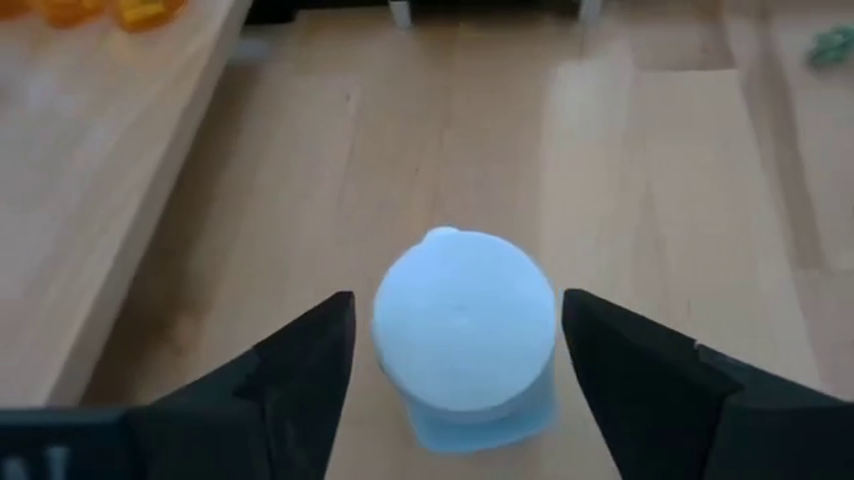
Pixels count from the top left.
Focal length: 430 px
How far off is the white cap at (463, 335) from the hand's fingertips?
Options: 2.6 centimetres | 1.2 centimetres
2.6 centimetres
